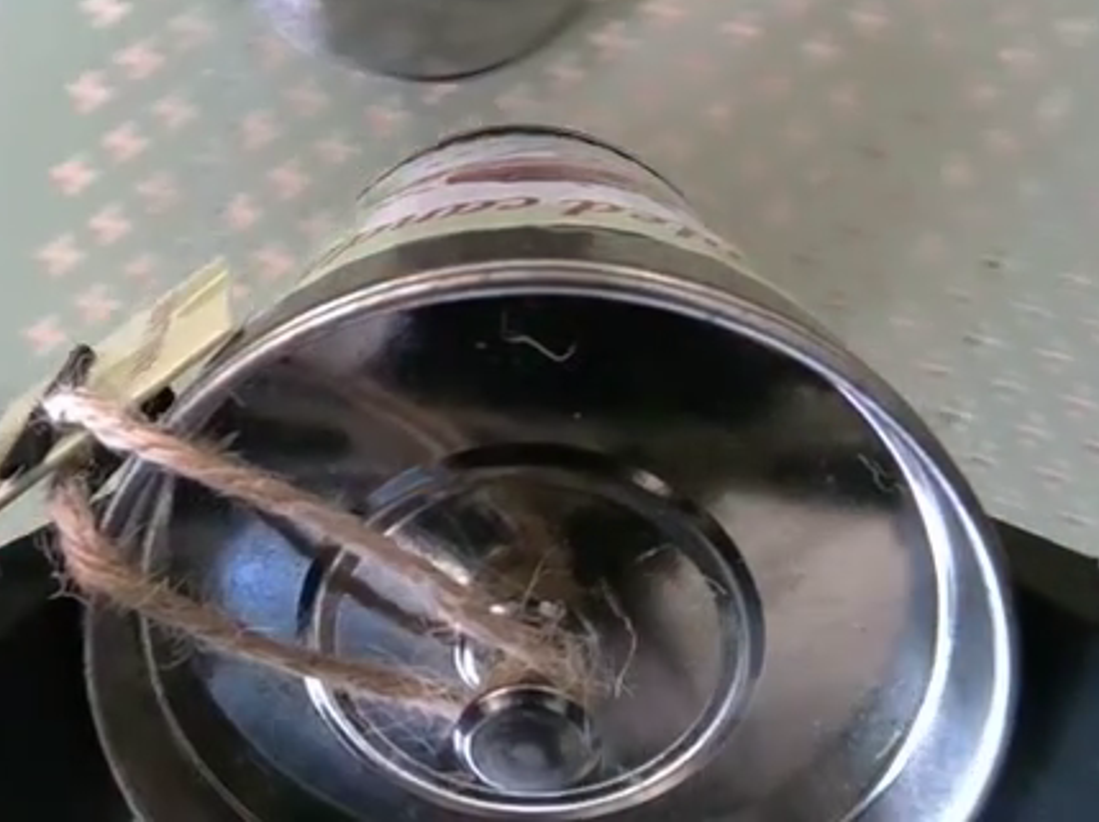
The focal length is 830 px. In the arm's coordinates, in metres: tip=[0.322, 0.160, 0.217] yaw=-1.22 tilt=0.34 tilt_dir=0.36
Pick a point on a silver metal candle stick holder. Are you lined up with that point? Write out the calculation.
Silver metal candle stick holder: pixel (567, 490)
Where the gripper would land: (520, 514)
Error right in the image ≈ 0.001 m
Error up in the image ≈ 0.009 m
Image right, in the arm's axes = (cos(yaw), sin(yaw)) = (cos(-1.22), sin(-1.22)) = (0.344, -0.939)
Image up, in the arm's axes = (-sin(yaw), cos(yaw)) = (0.939, 0.344)
Move = error right × image right + error up × image up = 0.001 × (0.344, -0.939) + 0.009 × (0.939, 0.344) = (0.009, 0.002) m
Goal = tip + move = (0.322, 0.160) + (0.009, 0.002) = (0.331, 0.162) m
Distance to move = √(0.009² + 0.002²) = 0.009 m
Lined up (within 0.02 m)? 0.009 < 0.02, so yes
